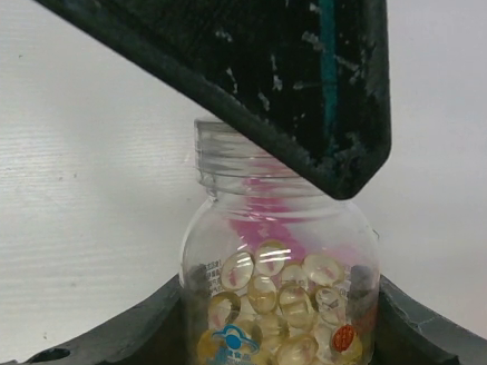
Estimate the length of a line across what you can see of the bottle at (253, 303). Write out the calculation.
Actual size: about 4.5 cm
Edges: (184, 303), (376, 303)
Size in pixels = 376 - 184 = 192 px
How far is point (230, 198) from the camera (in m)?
0.088
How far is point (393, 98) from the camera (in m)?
0.397
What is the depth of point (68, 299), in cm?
31.2
